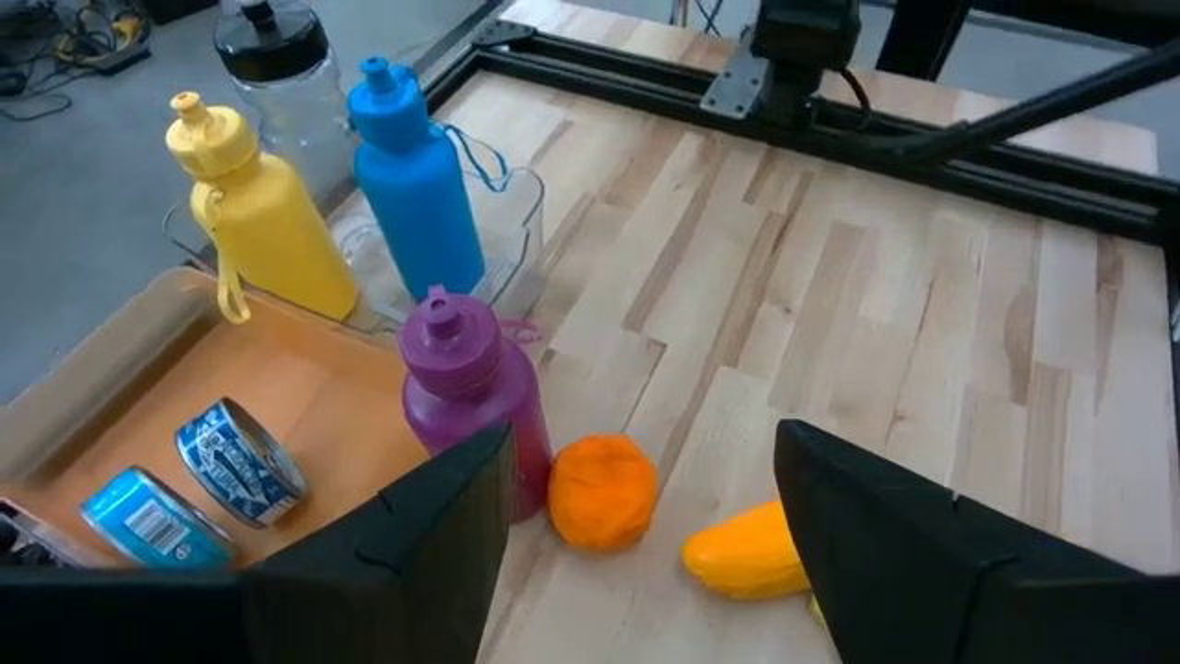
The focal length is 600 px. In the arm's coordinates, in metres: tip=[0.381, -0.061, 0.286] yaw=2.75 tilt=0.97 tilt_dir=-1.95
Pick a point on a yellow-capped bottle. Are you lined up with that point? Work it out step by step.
Yellow-capped bottle: at (260, 220)
Where the gripper would land if it went straight down: (622, 662)
Error right in the image ≈ -0.237 m
Error up in the image ≈ 0.245 m
Image right, in the arm's axes = (cos(yaw), sin(yaw)) = (cos(2.75), sin(2.75)) = (-0.924, 0.382)
Image up, in the arm's axes = (-sin(yaw), cos(yaw)) = (-0.382, -0.924)
Move = error right × image right + error up × image up = -0.237 × (-0.924, 0.382) + 0.245 × (-0.382, -0.924) = (0.125, -0.317) m
Target = tip + move = (0.381, -0.061) + (0.125, -0.317) = (0.506, -0.378) m
Distance to move = √(0.125² + (-0.317)²) = 0.341 m
Lined up (within 0.02 m)? 0.341 ≥ 0.02, so no
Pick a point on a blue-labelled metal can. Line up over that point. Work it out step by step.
Blue-labelled metal can: at (247, 473)
Where the gripper would land if it went straight down: (622, 662)
Error right in the image ≈ -0.222 m
Error up in the image ≈ 0.091 m
Image right, in the arm's axes = (cos(yaw), sin(yaw)) = (cos(2.75), sin(2.75)) = (-0.924, 0.382)
Image up, in the arm's axes = (-sin(yaw), cos(yaw)) = (-0.382, -0.924)
Move = error right × image right + error up × image up = -0.222 × (-0.924, 0.382) + 0.091 × (-0.382, -0.924) = (0.170, -0.169) m
Target = tip + move = (0.381, -0.061) + (0.170, -0.169) = (0.551, -0.230) m
Distance to move = √(0.170² + (-0.169)²) = 0.240 m
Already lined up (within 0.02 m)? 0.240 ≥ 0.02, so no
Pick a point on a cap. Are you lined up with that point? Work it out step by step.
Cap: at (268, 39)
Where the gripper would land if it went straight down: (622, 662)
Error right in the image ≈ -0.218 m
Error up in the image ≈ 0.322 m
Image right, in the arm's axes = (cos(yaw), sin(yaw)) = (cos(2.75), sin(2.75)) = (-0.924, 0.382)
Image up, in the arm's axes = (-sin(yaw), cos(yaw)) = (-0.382, -0.924)
Move = error right × image right + error up × image up = -0.218 × (-0.924, 0.382) + 0.322 × (-0.382, -0.924) = (0.078, -0.381) m
Target = tip + move = (0.381, -0.061) + (0.078, -0.381) = (0.459, -0.442) m
Distance to move = √(0.078² + (-0.381)²) = 0.389 m
Lined up (within 0.02 m)? 0.389 ≥ 0.02, so no
